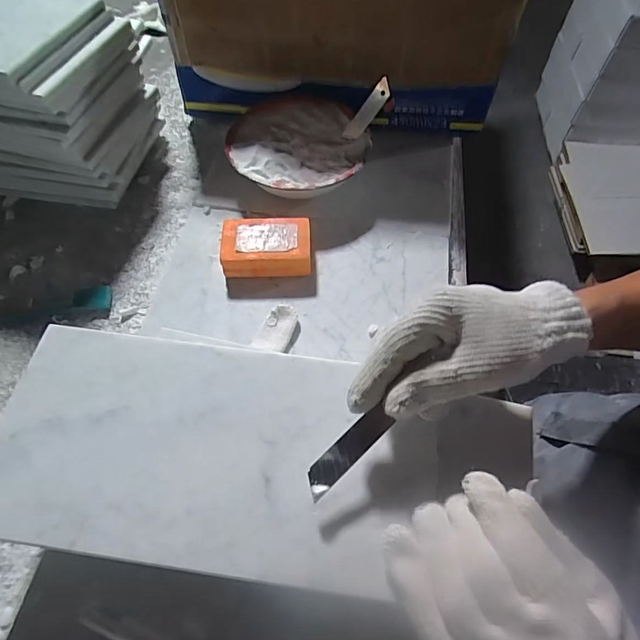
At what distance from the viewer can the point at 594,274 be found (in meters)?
1.401

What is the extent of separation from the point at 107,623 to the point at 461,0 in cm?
64.1

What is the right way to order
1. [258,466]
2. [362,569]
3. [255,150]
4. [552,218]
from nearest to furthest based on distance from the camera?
1. [362,569]
2. [258,466]
3. [255,150]
4. [552,218]

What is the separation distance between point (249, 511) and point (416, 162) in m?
0.476

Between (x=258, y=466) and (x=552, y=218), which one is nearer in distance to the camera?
(x=258, y=466)

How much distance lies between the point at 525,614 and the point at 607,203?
159.5cm

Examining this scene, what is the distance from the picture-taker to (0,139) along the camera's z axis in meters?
0.485

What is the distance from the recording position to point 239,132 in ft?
1.760

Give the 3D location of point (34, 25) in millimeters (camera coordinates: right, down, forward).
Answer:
(-269, -277, 425)

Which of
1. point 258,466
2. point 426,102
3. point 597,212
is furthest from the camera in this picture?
point 597,212

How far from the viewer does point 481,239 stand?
72.97 inches

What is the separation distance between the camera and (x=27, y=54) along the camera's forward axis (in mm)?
406

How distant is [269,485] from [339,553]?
60 millimetres

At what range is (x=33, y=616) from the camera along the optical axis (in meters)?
0.304

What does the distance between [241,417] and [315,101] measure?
0.424 metres

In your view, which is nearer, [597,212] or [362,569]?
[362,569]

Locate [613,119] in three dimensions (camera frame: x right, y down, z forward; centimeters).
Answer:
(95.5, -64.7, 144.3)

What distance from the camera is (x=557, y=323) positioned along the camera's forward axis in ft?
0.828

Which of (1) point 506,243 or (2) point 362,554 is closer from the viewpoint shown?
(2) point 362,554

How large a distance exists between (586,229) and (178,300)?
1.450 m

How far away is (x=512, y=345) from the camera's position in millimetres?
251

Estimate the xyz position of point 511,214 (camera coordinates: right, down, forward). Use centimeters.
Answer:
(80.3, -43.8, 185.1)

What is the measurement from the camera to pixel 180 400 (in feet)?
1.019
